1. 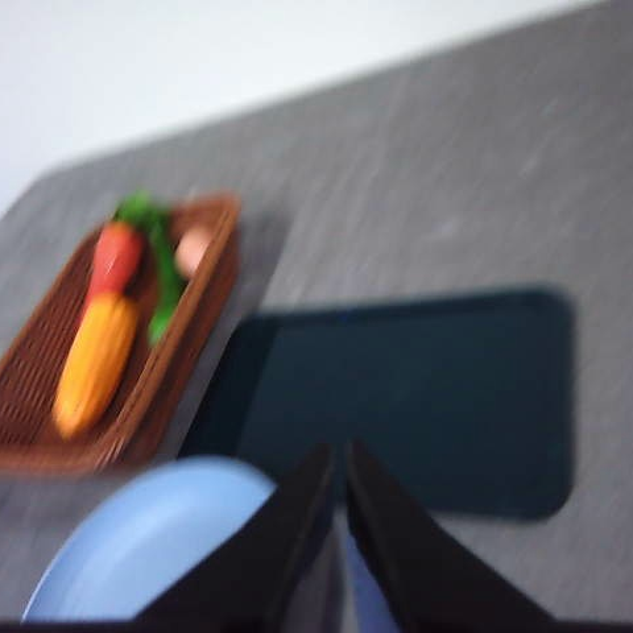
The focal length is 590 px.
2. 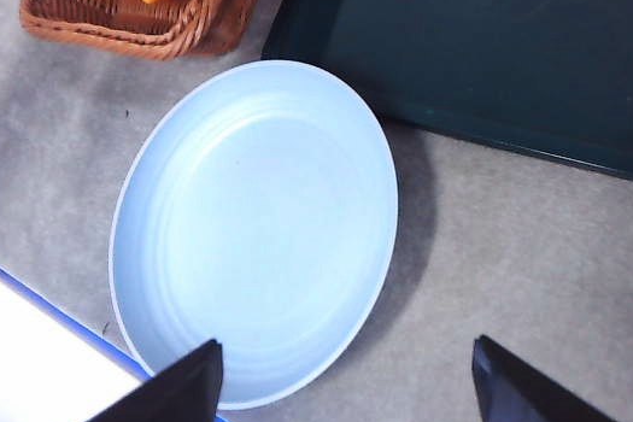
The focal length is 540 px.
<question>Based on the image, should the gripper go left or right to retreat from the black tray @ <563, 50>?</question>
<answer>left</answer>
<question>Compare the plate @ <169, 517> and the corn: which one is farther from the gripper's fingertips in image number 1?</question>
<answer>the corn</answer>
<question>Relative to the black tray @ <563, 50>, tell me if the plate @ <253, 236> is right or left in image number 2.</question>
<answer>left</answer>
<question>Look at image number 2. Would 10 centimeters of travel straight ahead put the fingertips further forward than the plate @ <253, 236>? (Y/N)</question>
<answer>N</answer>
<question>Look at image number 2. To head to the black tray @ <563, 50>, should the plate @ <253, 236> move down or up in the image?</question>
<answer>up</answer>
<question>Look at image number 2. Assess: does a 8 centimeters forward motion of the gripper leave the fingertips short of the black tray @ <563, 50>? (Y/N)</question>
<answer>Y</answer>
